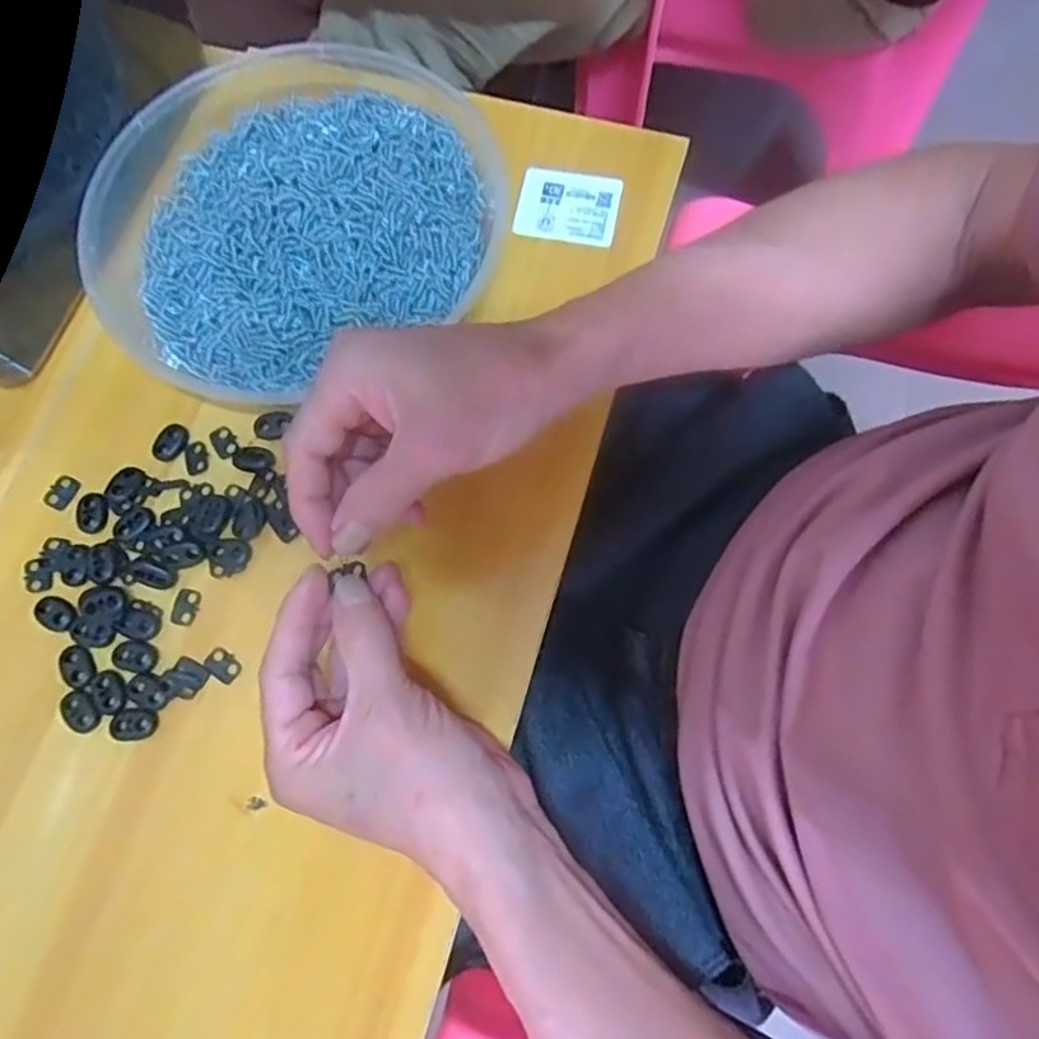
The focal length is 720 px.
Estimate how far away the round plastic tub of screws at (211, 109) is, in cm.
40.9
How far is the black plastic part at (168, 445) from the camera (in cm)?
38.8
